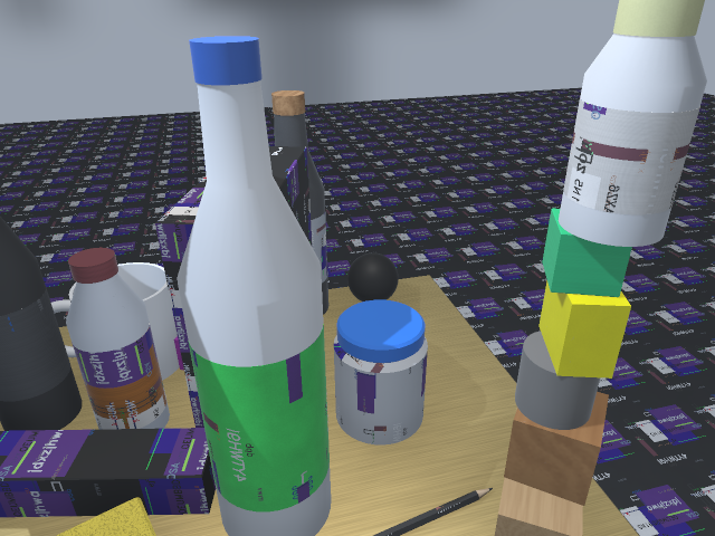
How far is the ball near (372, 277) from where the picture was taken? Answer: 58.0 centimetres.
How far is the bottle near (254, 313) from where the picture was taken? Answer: 26.4 centimetres.
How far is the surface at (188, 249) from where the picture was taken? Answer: 27.5 centimetres.
